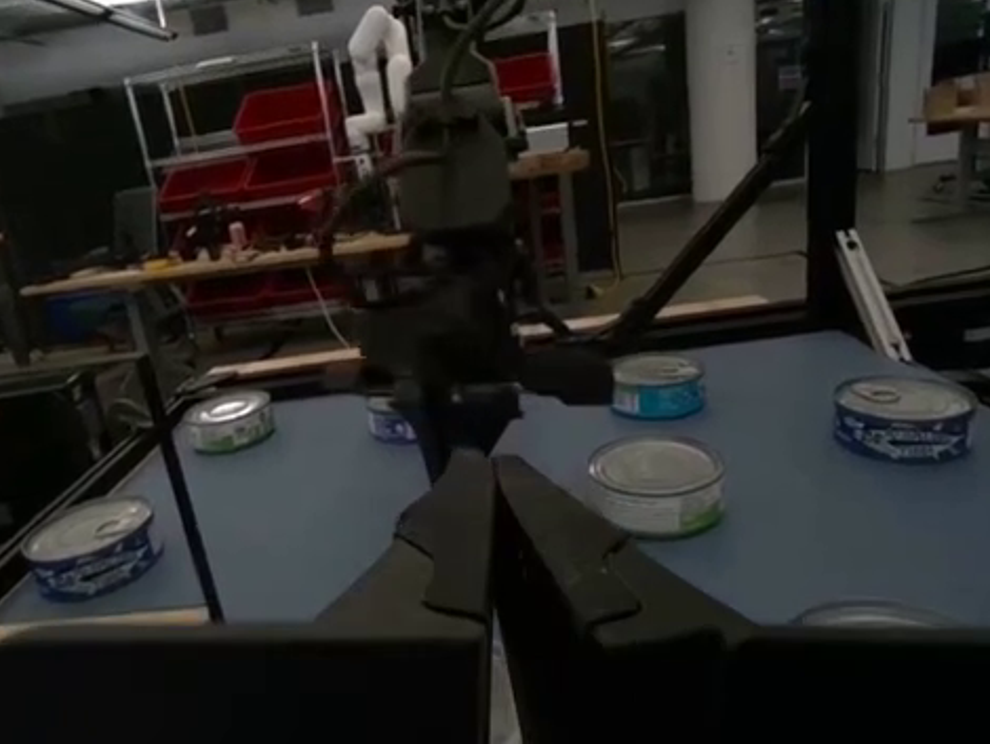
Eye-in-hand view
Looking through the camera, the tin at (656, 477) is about 16.9 in away.
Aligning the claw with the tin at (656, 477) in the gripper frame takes 5.0 in to the right and 6.1 in down.
